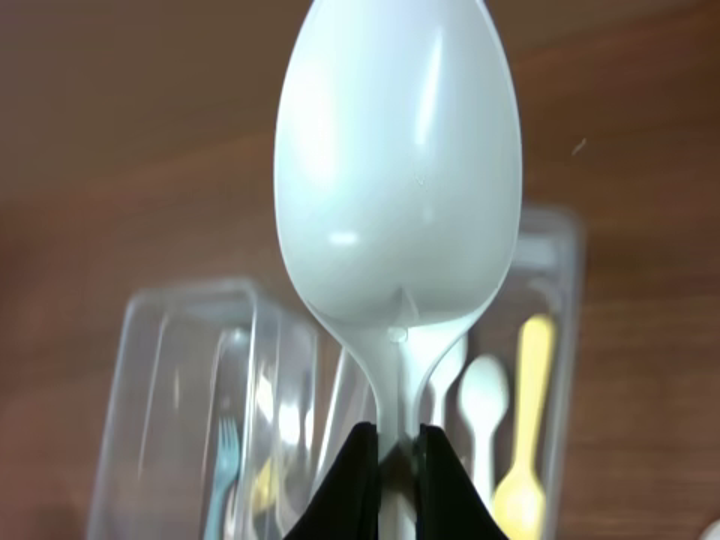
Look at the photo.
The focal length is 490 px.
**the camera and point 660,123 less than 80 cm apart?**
yep

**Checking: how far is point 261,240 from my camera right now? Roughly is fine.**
roughly 49 cm

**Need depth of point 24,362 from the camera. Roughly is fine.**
roughly 59 cm

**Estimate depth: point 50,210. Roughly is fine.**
roughly 66 cm

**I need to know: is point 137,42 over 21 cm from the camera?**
yep

